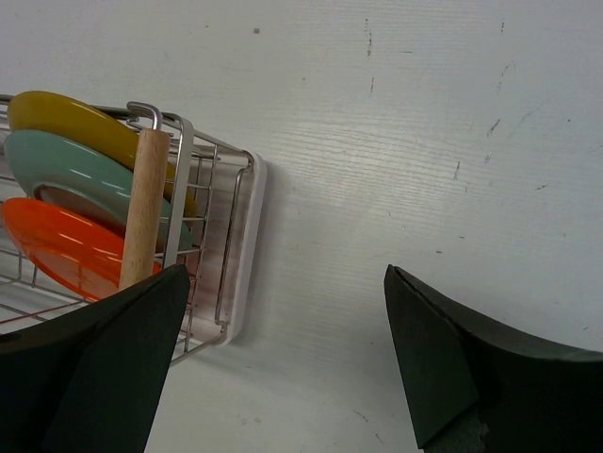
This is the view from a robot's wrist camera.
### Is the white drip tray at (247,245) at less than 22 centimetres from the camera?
Nope

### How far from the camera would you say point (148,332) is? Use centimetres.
Looks like 11.0 centimetres.

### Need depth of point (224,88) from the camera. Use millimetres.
It's roughly 364 millimetres from the lens.

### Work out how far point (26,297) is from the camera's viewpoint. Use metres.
Its depth is about 0.444 metres.

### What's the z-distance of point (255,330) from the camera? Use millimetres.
That's 358 millimetres.

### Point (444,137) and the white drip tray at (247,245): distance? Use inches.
They're about 7.5 inches apart.

